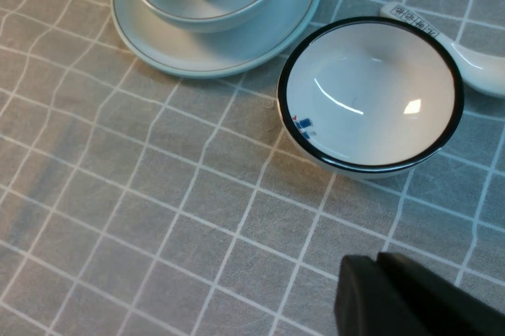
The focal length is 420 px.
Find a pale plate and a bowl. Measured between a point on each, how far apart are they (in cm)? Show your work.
Pale plate: pixel (195, 55), depth ≈ 35.3 cm
Bowl: pixel (371, 94), depth ≈ 30.2 cm
Gap in the image plane ≈ 13.5 cm
Depth gap = 35.3 − 30.2 = 5.1 cm
Total distance = √(gap in the image plane² + depth gap²) = √(13.5² + 5.1²) = 14.4 cm
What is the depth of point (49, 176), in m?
0.355
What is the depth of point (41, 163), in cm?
36.0
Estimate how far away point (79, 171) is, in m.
0.351
